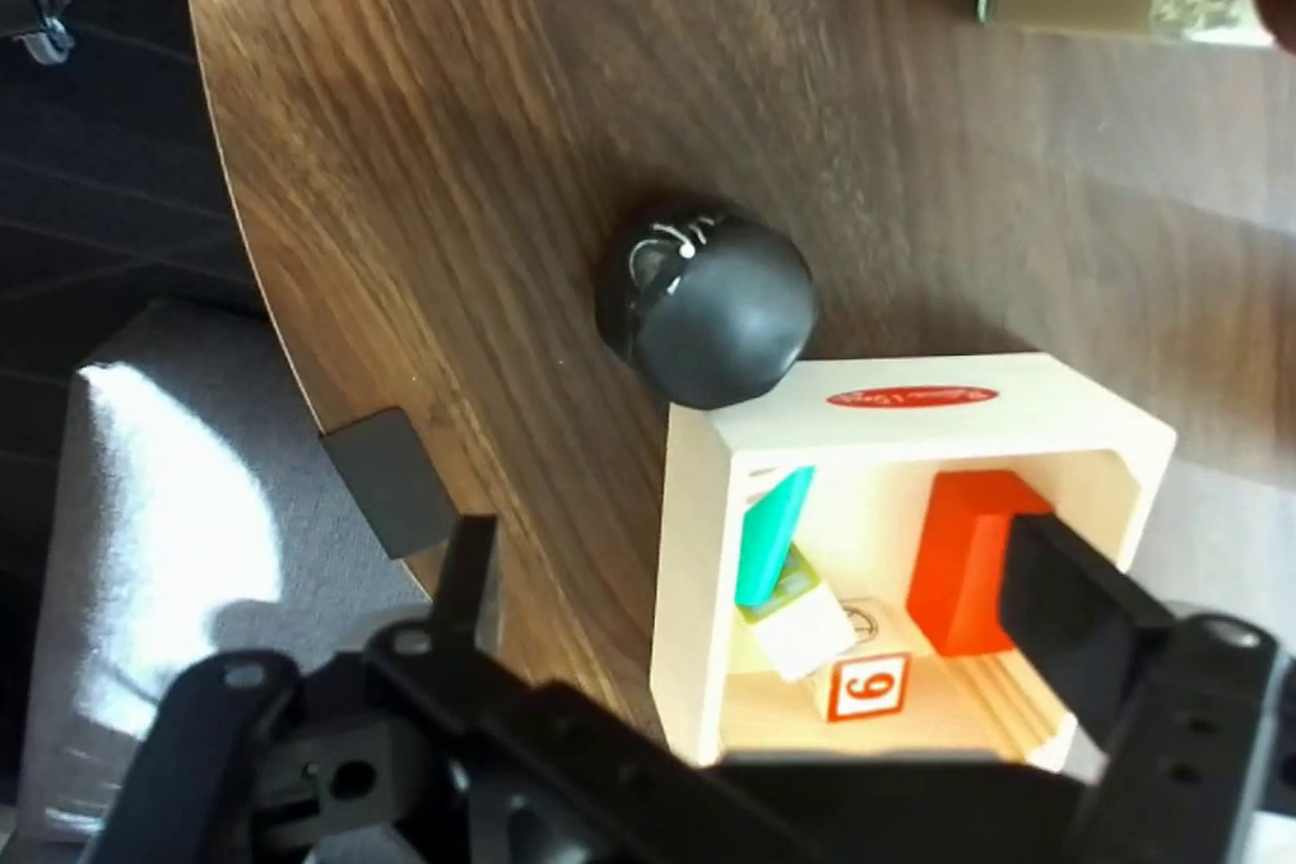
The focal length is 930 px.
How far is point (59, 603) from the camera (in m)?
1.012
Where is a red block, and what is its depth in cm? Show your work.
Pixel: (953, 560)
Opposite edges: (953, 655), (999, 470)
Size in the image = sqrt((999 - 953)**2 + (655 - 470)**2) = 191 px
Real size ~ 6.6 cm
Depth = focal length * real size / size in the image = 930 * 6.6 / 191 = 32.1 cm
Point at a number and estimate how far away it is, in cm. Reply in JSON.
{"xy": [869, 688], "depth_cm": 31.4}
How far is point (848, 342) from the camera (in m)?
0.303
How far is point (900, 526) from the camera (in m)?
0.338
